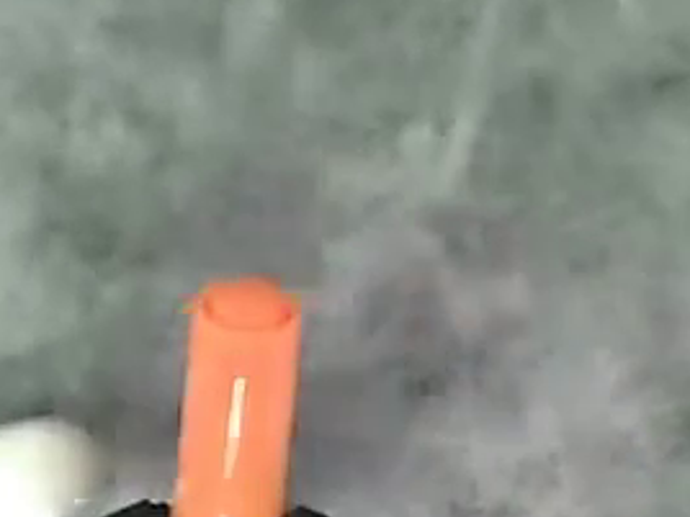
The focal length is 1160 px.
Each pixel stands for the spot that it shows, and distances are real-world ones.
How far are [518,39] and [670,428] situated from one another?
0.05 meters

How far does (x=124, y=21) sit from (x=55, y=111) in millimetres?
11

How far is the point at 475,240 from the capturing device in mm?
118

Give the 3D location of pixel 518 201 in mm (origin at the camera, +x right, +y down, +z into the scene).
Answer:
(17, -6, 116)

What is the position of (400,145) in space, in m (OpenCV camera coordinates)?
(0.005, -0.011, 0.112)

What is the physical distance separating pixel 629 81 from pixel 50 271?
59 mm

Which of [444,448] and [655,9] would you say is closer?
[655,9]

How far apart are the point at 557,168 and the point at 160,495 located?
0.06 meters

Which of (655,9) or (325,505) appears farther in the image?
(325,505)

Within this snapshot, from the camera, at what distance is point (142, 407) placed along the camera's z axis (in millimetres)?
125

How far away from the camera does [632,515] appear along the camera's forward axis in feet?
0.45

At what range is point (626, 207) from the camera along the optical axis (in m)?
0.12

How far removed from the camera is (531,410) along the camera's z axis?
0.13 m

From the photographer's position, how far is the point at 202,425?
11.0 cm

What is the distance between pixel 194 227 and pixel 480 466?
44mm

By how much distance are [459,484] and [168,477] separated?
3.4 cm

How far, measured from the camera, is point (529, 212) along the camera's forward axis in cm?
11.7

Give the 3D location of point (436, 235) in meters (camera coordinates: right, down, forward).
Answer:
(0.009, -0.002, 0.117)

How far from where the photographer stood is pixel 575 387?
0.419 feet

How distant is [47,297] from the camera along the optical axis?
0.12m
